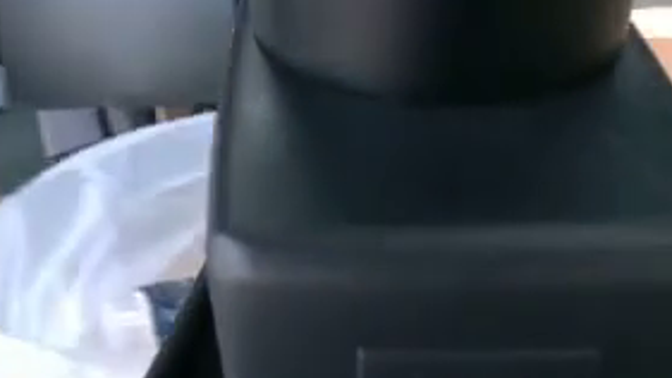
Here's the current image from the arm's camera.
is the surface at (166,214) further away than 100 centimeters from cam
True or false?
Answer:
False
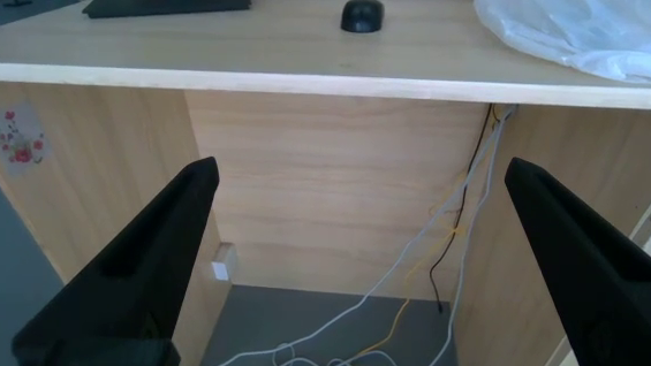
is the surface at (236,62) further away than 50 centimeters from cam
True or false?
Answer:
False
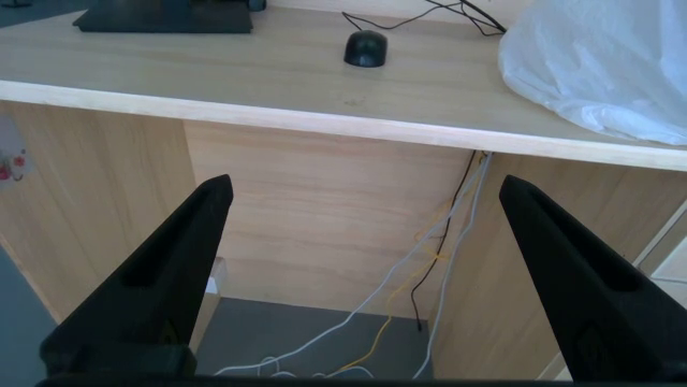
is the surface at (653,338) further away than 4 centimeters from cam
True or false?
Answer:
True
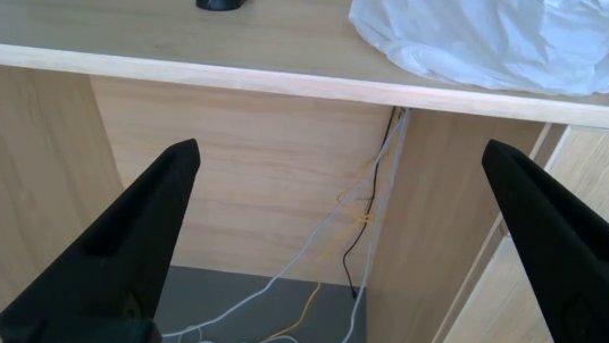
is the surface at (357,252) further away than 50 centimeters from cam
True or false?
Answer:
True
